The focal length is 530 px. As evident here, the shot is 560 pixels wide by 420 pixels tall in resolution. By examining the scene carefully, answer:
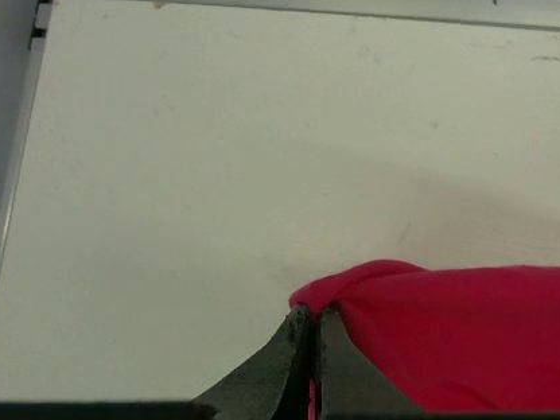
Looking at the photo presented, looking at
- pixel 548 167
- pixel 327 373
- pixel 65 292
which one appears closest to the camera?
pixel 327 373

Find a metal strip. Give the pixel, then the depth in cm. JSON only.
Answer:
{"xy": [412, 6], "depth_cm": 37.8}

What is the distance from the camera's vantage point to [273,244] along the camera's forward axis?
36.9 cm

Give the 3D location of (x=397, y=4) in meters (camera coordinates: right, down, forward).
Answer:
(0.085, -0.147, 0.380)

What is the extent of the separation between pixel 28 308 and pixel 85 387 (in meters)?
0.075

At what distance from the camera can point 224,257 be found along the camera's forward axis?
1.236 feet

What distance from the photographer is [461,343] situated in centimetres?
30.3

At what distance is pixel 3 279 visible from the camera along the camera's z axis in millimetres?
422

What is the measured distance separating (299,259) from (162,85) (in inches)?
6.66

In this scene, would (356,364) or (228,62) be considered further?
(228,62)

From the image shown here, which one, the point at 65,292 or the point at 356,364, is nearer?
the point at 356,364

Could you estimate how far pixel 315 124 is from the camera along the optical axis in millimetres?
375

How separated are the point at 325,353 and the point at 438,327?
21.8 cm

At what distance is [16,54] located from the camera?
0.473 metres

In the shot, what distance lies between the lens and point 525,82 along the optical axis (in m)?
0.341

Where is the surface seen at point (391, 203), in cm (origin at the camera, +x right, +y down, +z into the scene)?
(7.5, -0.4, 35.1)

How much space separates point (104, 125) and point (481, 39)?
0.282 meters

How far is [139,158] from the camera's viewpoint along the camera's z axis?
40.7cm
